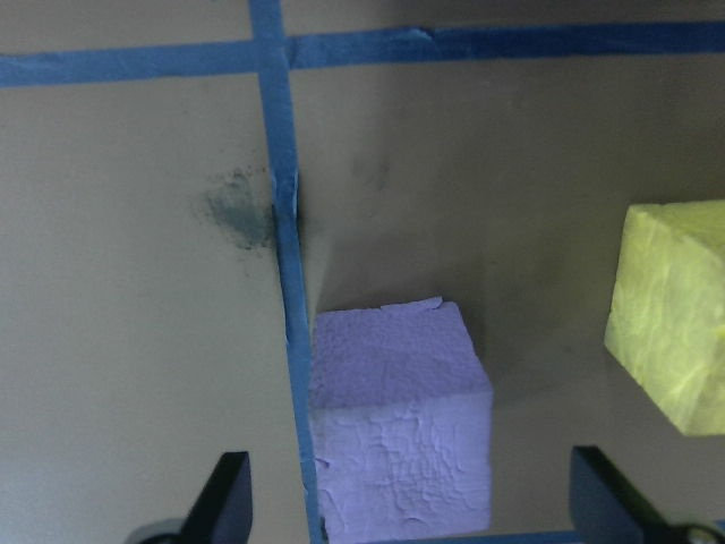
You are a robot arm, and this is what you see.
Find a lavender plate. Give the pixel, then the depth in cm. can't see any lavender plate
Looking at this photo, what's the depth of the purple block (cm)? 15.9
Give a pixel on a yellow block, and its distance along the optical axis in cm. (675,313), 17.3cm
